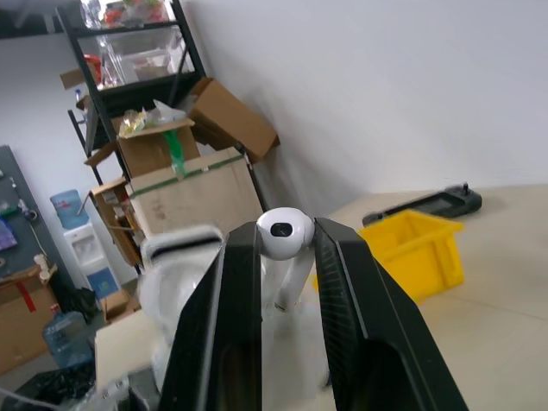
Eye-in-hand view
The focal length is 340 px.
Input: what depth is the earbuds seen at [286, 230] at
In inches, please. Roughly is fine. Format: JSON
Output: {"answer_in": 4}
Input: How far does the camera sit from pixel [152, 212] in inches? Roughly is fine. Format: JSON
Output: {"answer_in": 47}
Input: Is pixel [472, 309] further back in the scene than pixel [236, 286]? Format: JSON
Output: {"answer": true}
